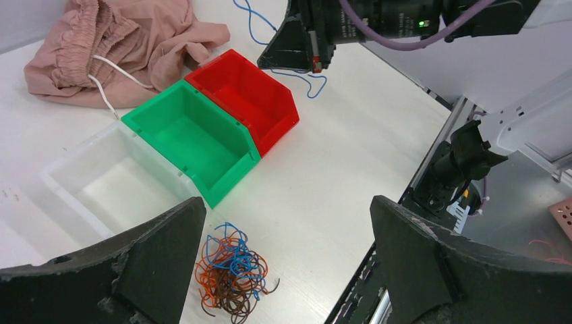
distance from camera to the pink cloth?
Answer: 0.537 m
Looking at this picture, how long is the green plastic bin?
Answer: 0.182 m
